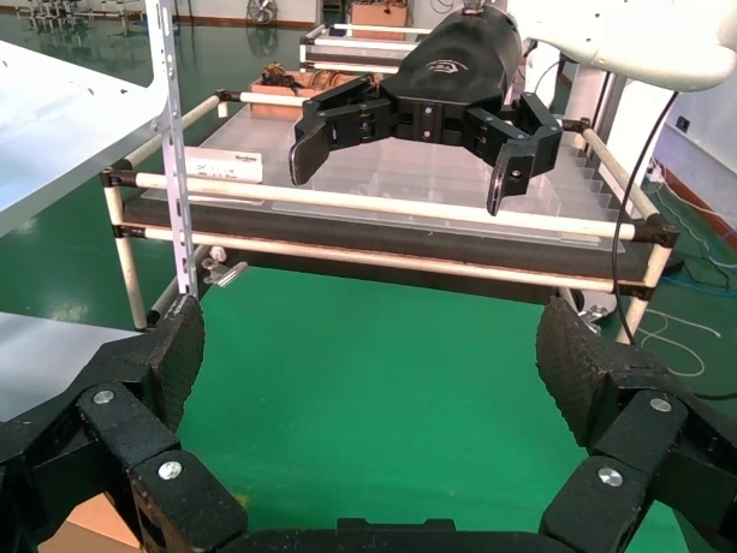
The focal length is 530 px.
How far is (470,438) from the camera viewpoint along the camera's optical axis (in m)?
0.605

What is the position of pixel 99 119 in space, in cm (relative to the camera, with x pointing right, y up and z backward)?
(-29.9, 17.4, -56.8)

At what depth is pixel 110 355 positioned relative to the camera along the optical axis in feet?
0.390

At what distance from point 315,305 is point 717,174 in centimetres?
284.5

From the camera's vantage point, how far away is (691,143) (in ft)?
9.984

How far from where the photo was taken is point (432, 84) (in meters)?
0.317

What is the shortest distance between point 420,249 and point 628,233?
0.384m

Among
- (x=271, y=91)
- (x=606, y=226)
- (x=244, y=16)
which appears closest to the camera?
(x=606, y=226)

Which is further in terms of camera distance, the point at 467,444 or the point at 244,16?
the point at 244,16

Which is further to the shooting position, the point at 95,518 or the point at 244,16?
the point at 244,16

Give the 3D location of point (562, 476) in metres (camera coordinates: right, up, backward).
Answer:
(0.210, -0.218, -0.571)

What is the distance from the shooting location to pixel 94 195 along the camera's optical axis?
104.97 inches

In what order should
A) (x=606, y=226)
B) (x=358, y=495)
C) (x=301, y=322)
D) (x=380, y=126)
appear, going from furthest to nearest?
(x=606, y=226), (x=301, y=322), (x=358, y=495), (x=380, y=126)

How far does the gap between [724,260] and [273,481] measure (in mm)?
2742

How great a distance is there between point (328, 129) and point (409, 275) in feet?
2.698

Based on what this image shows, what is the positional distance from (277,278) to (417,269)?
0.350m

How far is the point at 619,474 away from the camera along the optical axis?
3.33 inches

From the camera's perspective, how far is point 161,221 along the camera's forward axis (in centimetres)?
110.3

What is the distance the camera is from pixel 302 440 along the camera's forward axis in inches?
22.91

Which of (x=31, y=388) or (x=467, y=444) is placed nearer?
(x=467, y=444)

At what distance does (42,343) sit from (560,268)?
0.965 meters

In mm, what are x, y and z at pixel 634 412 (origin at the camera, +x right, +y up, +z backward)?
(51, -26, -102)

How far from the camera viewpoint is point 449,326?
0.771 m
